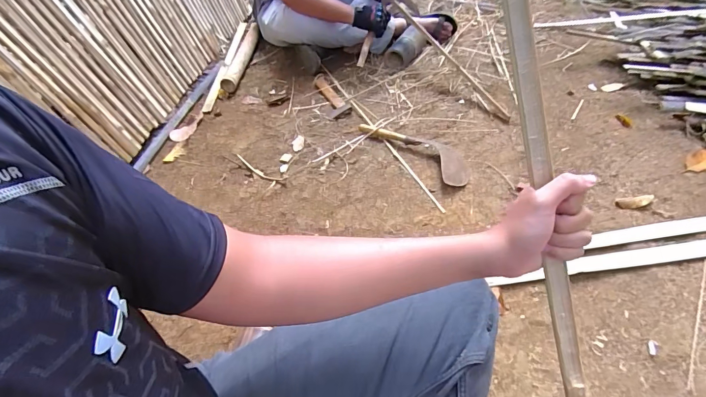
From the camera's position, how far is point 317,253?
1.312 feet

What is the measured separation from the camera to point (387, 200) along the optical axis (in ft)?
3.350

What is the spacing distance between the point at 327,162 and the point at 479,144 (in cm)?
46.6

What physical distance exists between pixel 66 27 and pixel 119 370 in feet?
4.060

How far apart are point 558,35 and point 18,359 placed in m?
1.985

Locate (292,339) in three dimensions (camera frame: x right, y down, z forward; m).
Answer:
(-0.079, 0.184, 0.503)

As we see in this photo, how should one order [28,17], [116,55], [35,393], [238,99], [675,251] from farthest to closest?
[238,99] → [116,55] → [28,17] → [675,251] → [35,393]

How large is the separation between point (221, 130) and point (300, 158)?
338 millimetres

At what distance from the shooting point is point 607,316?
2.538 ft

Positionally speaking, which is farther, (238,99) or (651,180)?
(238,99)

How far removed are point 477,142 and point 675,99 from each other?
2.069 ft

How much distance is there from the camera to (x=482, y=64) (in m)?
1.565

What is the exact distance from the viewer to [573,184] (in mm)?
366

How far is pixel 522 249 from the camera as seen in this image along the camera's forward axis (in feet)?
1.238

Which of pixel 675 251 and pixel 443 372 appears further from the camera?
pixel 675 251

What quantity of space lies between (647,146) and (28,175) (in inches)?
54.51

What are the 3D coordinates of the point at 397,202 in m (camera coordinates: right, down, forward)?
(0.118, 0.010, 1.018)

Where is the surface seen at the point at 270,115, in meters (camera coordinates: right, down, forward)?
(-0.294, -0.296, 1.376)

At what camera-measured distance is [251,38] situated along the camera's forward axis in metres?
1.903

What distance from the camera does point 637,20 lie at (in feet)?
5.449

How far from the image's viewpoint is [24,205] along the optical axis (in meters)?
0.212

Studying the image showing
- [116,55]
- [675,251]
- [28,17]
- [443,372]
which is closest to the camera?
[443,372]
